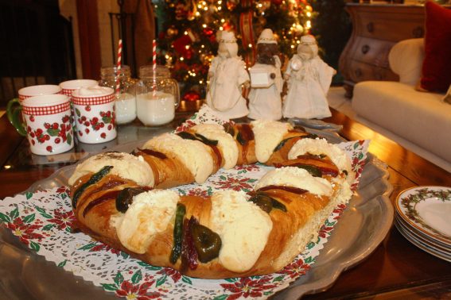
Prompt: Does the white ceramic mug @ <48, 124> fit in 0.2 m of space side to side? Reply YES or NO.
Response: YES

Prompt: please estimate depth for the red striped straw @ <154, 65>
Response: Depth: 1.28 m.

Prompt: I'm about to grab the glass milk jar @ <156, 96>. How wide is it?
Response: roughly 0.09 m

Prompt: In the real world, how long is the white robed figurine @ <266, 80>?
Response: I'd say 0.19 m.

